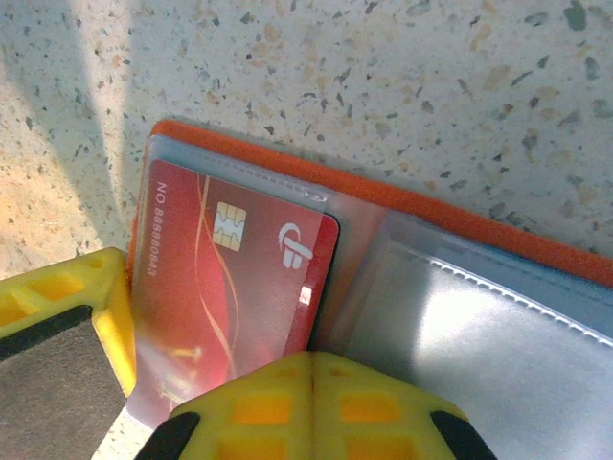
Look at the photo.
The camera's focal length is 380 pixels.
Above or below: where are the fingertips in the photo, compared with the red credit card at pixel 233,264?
Below

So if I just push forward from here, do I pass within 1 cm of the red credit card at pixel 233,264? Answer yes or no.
No

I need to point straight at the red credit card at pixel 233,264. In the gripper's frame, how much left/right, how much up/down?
Left: 20 mm and up: 24 mm

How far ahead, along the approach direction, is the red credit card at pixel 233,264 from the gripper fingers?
13 mm

